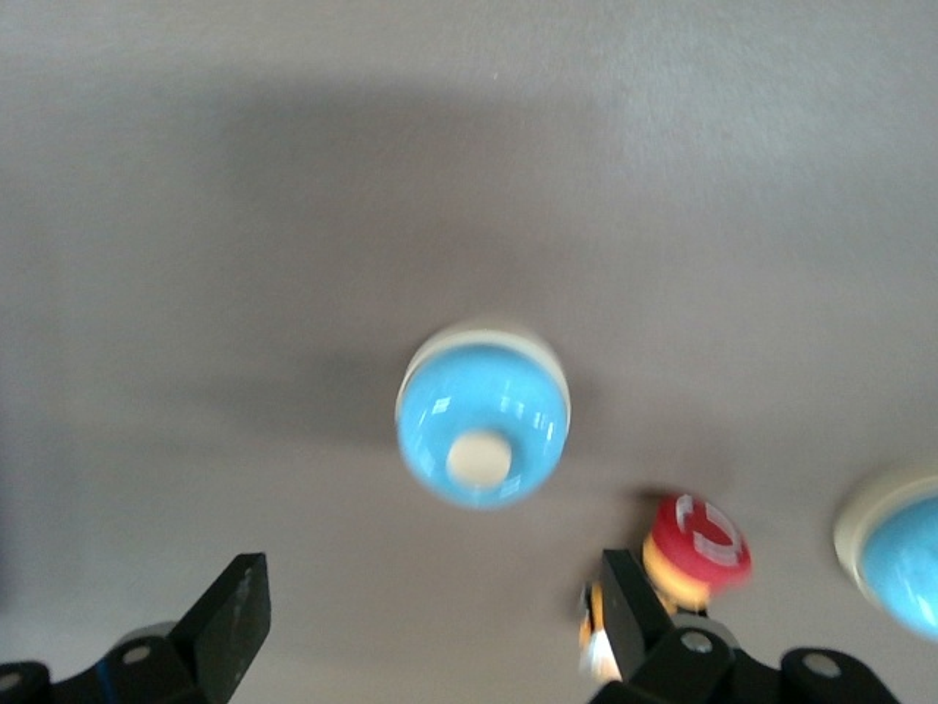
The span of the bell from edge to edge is 2.3in.
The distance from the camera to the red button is 8.1in.
